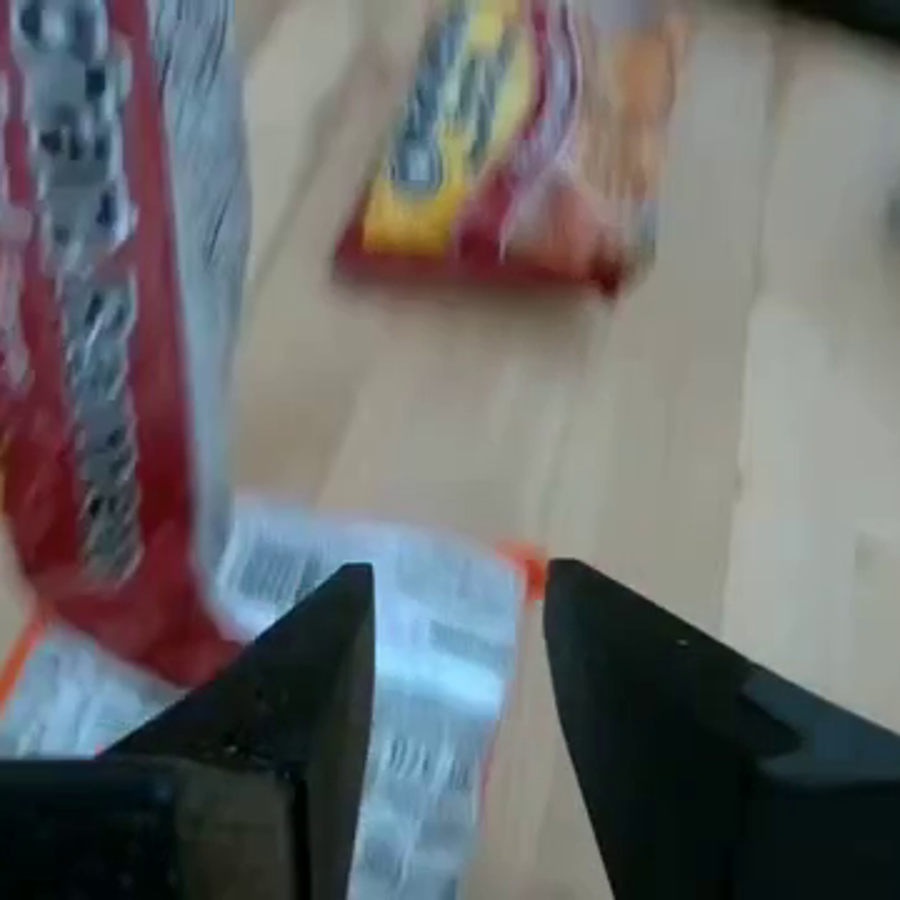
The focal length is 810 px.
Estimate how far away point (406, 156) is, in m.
0.302
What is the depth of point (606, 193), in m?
0.287
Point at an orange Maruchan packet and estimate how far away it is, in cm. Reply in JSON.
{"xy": [511, 198], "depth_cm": 29.0}
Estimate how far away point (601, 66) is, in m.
0.303
